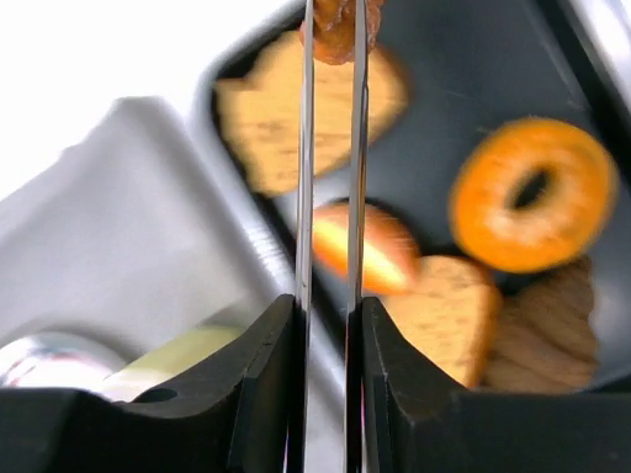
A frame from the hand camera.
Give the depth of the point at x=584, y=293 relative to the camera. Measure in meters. 0.287 meters
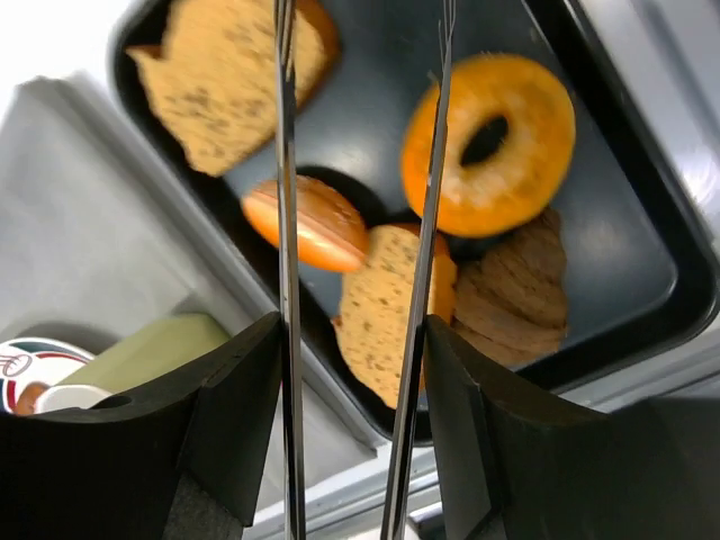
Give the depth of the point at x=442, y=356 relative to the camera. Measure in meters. 0.107 meters
